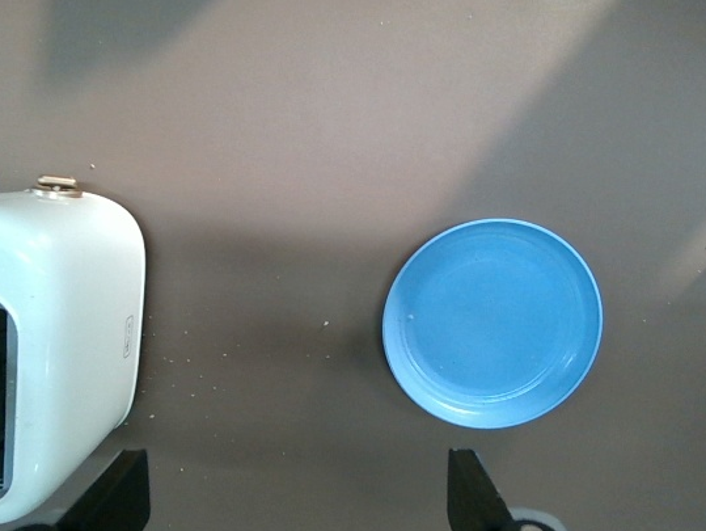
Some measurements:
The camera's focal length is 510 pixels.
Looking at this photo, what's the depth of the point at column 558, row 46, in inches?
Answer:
Maybe 17.6in.
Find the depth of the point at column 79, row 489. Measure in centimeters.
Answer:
Its depth is about 51.1cm.
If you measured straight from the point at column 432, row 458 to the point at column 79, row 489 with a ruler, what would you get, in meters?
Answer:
Looks like 0.368m.
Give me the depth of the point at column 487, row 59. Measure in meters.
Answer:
0.447m.
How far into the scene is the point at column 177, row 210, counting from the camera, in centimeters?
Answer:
The camera is 46.2cm from the point at column 177, row 210.
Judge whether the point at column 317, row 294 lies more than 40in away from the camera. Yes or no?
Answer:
No.
